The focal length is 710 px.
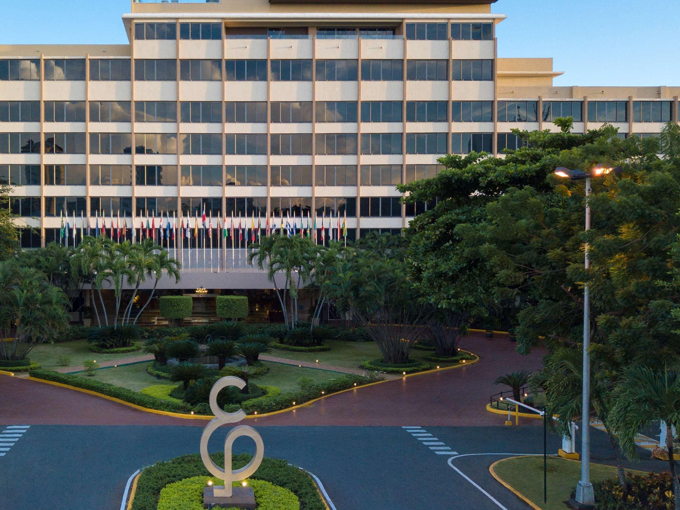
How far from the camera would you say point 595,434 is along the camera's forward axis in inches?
1155

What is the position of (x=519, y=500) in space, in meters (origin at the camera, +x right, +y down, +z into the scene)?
(5.14, 7.08, 21.08)

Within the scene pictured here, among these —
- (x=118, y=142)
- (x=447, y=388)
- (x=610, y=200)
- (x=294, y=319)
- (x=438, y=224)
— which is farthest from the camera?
(x=118, y=142)

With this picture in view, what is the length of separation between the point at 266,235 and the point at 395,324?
23049 mm

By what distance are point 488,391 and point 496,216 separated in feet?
59.2

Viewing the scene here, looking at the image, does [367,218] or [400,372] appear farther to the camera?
[367,218]

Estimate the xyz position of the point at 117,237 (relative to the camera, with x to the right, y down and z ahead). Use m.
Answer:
(-21.02, -1.63, 65.35)

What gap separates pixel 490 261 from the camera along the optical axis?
2194 cm

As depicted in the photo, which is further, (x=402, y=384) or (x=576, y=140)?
(x=402, y=384)

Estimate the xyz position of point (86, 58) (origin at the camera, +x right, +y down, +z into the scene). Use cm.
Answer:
(-2441, -1897, 6643)

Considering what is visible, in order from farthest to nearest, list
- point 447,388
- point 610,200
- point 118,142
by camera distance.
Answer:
point 118,142
point 447,388
point 610,200

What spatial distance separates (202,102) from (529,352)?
51.5 m

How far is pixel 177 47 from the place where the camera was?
220ft

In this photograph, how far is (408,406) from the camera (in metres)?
33.8

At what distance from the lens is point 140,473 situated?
70.2 feet

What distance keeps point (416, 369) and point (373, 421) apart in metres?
12.4

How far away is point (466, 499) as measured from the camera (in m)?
20.9

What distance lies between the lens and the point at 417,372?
42780mm

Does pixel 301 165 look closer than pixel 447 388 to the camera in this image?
No

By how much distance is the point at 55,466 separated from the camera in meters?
22.7

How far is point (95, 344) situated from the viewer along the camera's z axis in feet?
158

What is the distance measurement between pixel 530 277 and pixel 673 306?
7.50 metres

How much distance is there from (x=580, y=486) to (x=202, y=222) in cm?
4883
